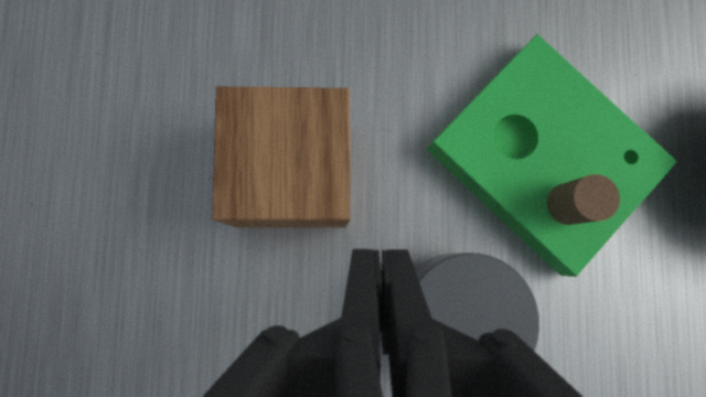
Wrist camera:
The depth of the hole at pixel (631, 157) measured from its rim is 0.005 metres.
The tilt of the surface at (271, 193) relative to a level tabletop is 0 deg.
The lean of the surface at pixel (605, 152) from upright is 90 deg.
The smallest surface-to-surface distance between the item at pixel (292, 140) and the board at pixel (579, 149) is 0.038 metres.
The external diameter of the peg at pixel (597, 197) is 0.018 metres.
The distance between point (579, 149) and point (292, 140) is 0.129 metres.
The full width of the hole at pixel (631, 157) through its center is 0.007 metres.
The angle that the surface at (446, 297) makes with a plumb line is 90 deg.
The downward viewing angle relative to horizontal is 83 deg.
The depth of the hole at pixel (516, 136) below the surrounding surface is 0.008 metres.
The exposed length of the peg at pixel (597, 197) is 0.024 metres.
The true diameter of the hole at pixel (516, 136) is 0.020 metres.
